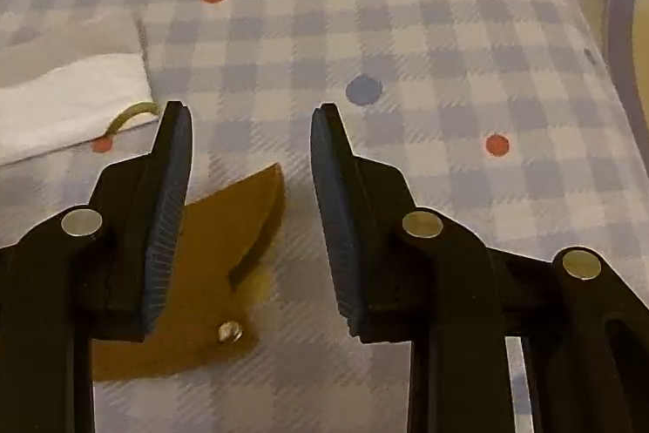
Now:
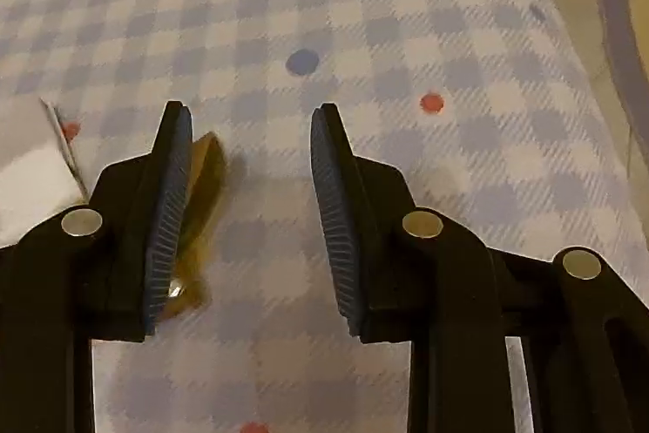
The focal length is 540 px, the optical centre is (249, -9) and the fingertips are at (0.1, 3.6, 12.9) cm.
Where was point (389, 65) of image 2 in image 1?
[454, 101]
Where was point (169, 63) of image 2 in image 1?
[216, 77]
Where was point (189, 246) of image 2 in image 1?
[241, 283]
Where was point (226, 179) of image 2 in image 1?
[286, 214]
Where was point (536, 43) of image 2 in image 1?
[591, 88]
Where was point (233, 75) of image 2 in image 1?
[289, 97]
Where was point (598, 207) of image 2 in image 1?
[647, 256]
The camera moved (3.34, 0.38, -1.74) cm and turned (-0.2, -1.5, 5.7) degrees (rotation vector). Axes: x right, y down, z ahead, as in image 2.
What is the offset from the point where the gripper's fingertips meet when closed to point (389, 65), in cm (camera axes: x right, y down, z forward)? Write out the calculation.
In image 1: (454, 101)
Lens distortion: too large to triangulate
Estimated depth: about 21.9 cm
Right of the camera: about 5.9 cm
Down from the camera: about 3.1 cm
From the fingertips = (right, down, depth) - fingertips = (5.9, 3.1, 21.9) - (0.1, 3.6, 12.9) = (5.8, -0.5, 9.0) cm
Would the fingertips close on that exact spot? no
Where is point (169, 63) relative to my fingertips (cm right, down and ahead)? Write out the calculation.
In image 1: (216, 77)
Lens distortion: small
Corrected for the turn = (216, 77) rotated by (0.2, 1.5, -5.7) degrees = (239, 77)
Disparity in x = 239 - 169 = 70 px
Pixels from centre = 239 - 249 = -10 px
Depth = (focal length * move right - pixels from centre * move ahead) / disparity = (540 * 3.34 - (-10) * (-1.74)) / 70 = (1803.6 - 17.4) / 70 = 1786.2 / 70 = 25.5 cm
Right of the camera = (x - centre x) * depth / focal length = (169 - 249) * 25.5 / 540 = -3.8 cm
Down from the camera = (y - centre y) * depth / focal length = (63 - (-9)) * 25.5 / 540 = 3.4 cm
From the fingertips = (right, down, depth) - fingertips = (-3.8, 3.4, 25.5) - (0.1, 3.6, 12.9) = (-3.9, -0.2, 12.6) cm
Would the fingertips close on that exact spot? no
